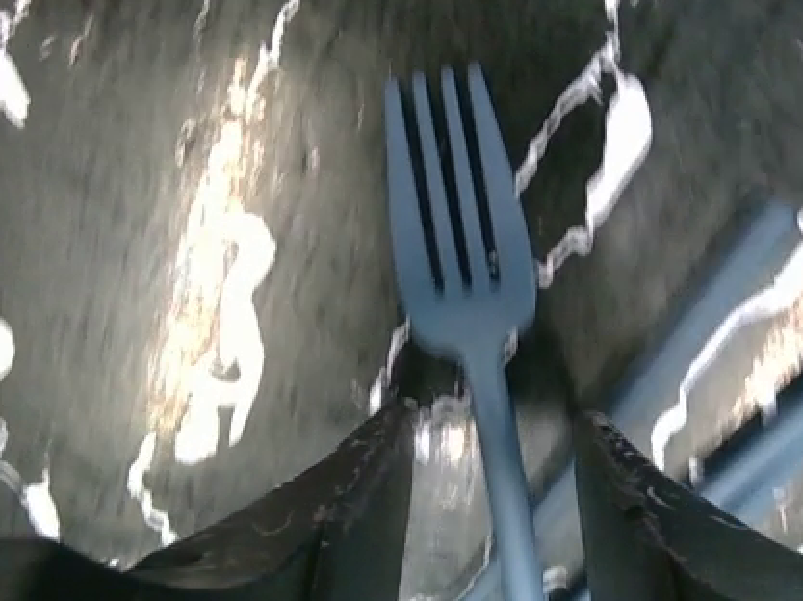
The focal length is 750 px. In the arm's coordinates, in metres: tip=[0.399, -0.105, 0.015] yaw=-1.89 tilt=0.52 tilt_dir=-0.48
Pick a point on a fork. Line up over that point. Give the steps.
Fork: at (463, 261)
Where the gripper would land: (497, 431)
Gap right in the image ≈ -0.007 m
Gap up in the image ≈ 0.036 m
Image right, in the arm's axes = (cos(yaw), sin(yaw)) = (cos(-1.89), sin(-1.89)) = (-0.314, -0.949)
Image up, in the arm's axes = (-sin(yaw), cos(yaw)) = (0.949, -0.314)
Move = gap right × image right + gap up × image up = -0.007 × (-0.314, -0.949) + 0.036 × (0.949, -0.314) = (0.036, -0.005) m
Target = tip + move = (0.399, -0.105) + (0.036, -0.005) = (0.435, -0.110) m
Length of the move = √(0.036² + (-0.005)²) = 0.036 m
Lined up already (within 0.02 m)? 0.036 ≥ 0.02, so no
